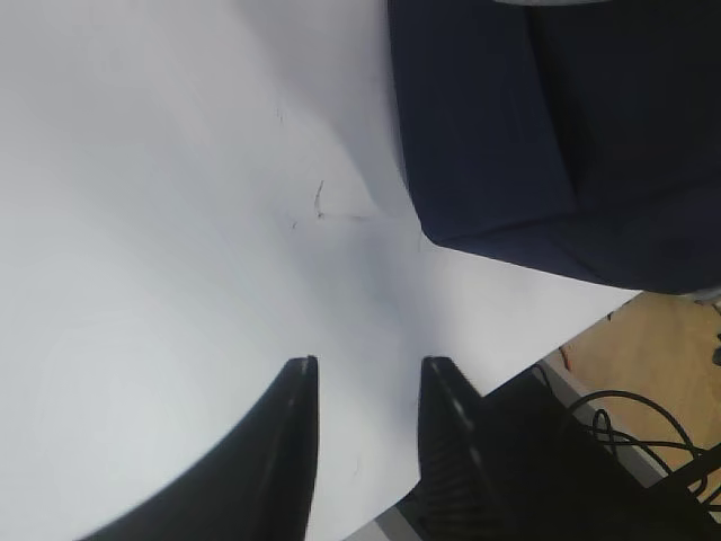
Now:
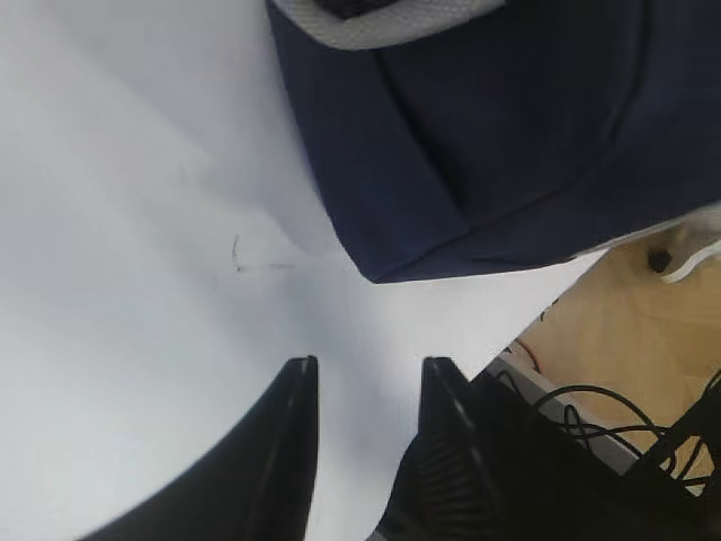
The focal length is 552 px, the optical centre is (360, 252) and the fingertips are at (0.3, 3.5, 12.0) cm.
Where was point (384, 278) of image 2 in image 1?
[448, 242]
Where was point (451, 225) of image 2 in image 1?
[556, 203]
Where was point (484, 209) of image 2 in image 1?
[600, 193]
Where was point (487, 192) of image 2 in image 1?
[607, 175]
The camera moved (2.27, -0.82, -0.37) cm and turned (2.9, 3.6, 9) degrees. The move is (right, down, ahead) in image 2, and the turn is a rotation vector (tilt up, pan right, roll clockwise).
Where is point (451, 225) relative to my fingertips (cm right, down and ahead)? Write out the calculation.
Match in image 1: (556, 203)
Lens distortion: small
With the camera's turn undone = (556, 203) rotated by (-2.9, -3.6, -9) degrees = (510, 205)
Disparity in x = 510 - 451 = 59 px
Pixels from centre = 510 - 360 = 150 px
Depth = (focal length · move right - pixels from centre · move ahead) / disparity = (552 · 2.27 - 150 · (-0.37)) / 59 = (1253.04 - (-55.5)) / 59 = 1308.54 / 59 = 22.2 cm
Right of the camera = (x - centre x) · depth / focal length = (451 - 360) · 22.2 / 552 = 3.7 cm
Down from the camera = (y - centre y) · depth / focal length = (225 - 252) · 22.2 / 552 = -1.1 cm
From the fingertips = (right, down, depth) - fingertips = (3.7, -1.1, 22.2) - (0.3, 3.5, 12.0) = (3.4, -4.6, 10.2) cm
If I closed now, would that point be between the fingertips? no
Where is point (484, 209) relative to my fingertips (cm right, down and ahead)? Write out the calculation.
Match in image 1: (600, 193)
Lens distortion: small
With the camera's turn undone = (600, 193) rotated by (-2.9, -3.6, -9) degrees = (549, 189)
Disparity in x = 549 - 484 = 65 px
Pixels from centre = 549 - 360 = 189 px
Depth = (focal length · move right - pixels from centre · move ahead) / disparity = (552 · 2.27 - 189 · (-0.37)) / 65 = (1253.04 - (-69.93)) / 65 = 1322.97 / 65 = 20.4 cm
Right of the camera = (x - centre x) · depth / focal length = (484 - 360) · 20.4 / 552 = 4.6 cm
Down from the camera = (y - centre y) · depth / focal length = (209 - 252) · 20.4 / 552 = -1.6 cm
From the fingertips = (right, down, depth) - fingertips = (4.6, -1.6, 20.4) - (0.3, 3.5, 12.0) = (4.3, -5.1, 8.4) cm
If I closed now, would that point be between the fingertips? no
